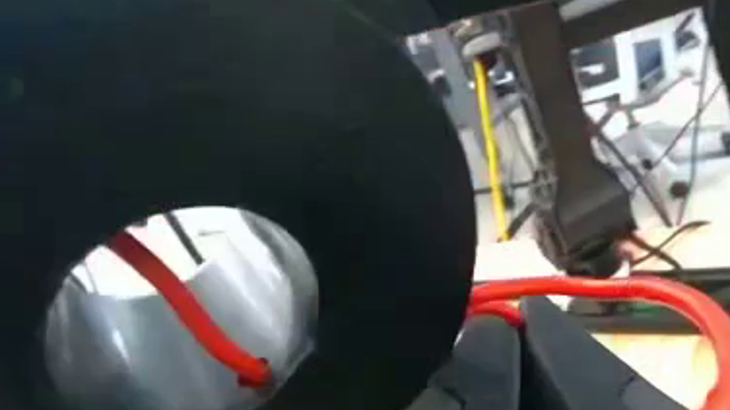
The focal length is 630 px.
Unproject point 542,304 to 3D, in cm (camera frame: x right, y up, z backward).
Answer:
(2.8, -1.6, -9.6)

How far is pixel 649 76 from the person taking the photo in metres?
2.244

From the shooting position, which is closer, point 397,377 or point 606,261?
point 397,377

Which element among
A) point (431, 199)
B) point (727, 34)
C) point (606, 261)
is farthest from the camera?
point (727, 34)

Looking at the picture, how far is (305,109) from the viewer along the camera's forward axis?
68mm

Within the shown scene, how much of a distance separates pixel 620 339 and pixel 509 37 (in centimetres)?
30.0

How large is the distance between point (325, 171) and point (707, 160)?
8.811 ft

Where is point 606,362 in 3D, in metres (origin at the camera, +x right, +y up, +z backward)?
(0.029, -0.019, -0.073)

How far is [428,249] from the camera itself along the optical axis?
7.8cm

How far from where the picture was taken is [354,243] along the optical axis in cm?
7.6

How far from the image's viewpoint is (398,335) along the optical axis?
82mm

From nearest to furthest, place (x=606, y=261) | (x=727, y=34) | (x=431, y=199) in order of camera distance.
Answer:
(x=431, y=199), (x=606, y=261), (x=727, y=34)

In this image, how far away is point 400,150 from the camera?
73 millimetres

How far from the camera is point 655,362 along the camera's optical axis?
1.678ft

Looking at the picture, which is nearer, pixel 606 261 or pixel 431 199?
pixel 431 199

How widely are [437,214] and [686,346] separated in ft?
1.715

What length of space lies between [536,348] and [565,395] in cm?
1.2

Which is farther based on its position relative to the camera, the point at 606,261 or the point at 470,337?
the point at 606,261

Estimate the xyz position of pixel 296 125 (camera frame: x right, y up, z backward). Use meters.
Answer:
(-0.007, 0.008, -0.068)

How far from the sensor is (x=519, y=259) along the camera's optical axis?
0.790 metres

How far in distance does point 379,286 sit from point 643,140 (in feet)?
8.211

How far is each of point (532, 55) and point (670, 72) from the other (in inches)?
84.79

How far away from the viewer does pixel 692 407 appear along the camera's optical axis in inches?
17.79
